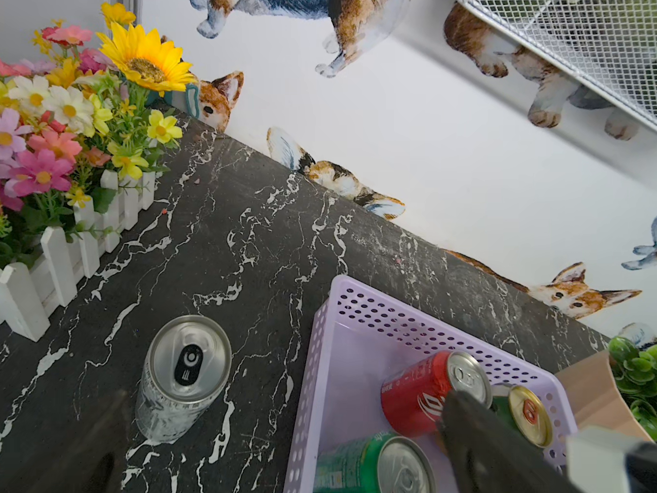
To tow the white flower box located at x=16, y=294 toward the nearer side edge of the picture, do you pull it right? no
The white flower box located at x=16, y=294 lands on which side, right or left, if the image is flipped top-to-bottom? left
